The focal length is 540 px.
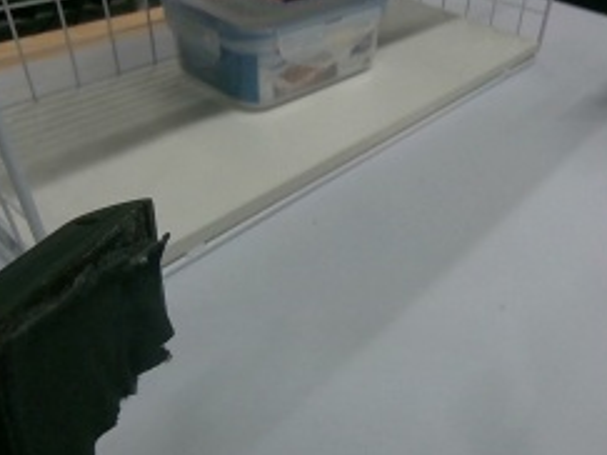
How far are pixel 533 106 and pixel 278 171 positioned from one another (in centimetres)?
20.5

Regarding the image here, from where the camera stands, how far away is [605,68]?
421 millimetres

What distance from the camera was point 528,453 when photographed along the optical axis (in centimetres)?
17.6

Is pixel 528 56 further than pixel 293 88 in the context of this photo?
Yes

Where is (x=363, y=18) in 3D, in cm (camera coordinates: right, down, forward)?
(3.8, -13.0, 33.1)

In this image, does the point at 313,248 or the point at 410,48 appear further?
the point at 410,48

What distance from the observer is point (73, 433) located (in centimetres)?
7.2

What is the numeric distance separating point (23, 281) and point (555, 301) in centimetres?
21.5

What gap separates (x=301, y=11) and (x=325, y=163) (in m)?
0.095

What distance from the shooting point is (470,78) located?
366 millimetres

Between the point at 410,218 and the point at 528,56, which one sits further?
the point at 528,56

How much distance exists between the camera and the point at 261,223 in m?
0.269

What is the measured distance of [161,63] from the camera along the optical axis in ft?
1.227

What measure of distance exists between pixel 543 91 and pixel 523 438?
29.0cm

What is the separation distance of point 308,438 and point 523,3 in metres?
0.512

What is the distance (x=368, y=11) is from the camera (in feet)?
1.083

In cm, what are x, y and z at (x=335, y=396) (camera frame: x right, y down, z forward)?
(1.2, 6.0, 19.6)

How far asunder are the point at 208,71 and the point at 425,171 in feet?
0.463

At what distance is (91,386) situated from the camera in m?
0.076

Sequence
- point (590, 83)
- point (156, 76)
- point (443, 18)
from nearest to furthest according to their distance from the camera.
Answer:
point (156, 76), point (590, 83), point (443, 18)

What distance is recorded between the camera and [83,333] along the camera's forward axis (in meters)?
0.074

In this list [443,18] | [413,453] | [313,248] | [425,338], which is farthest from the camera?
[443,18]

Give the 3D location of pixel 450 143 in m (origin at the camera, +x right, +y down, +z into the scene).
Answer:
(0.092, -0.052, 0.327)
